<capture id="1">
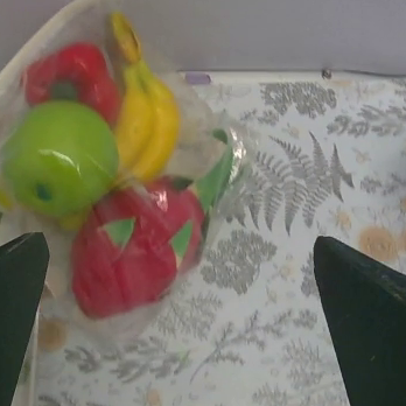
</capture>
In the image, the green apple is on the left.
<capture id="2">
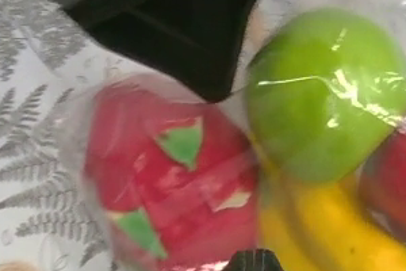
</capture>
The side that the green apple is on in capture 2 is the right.
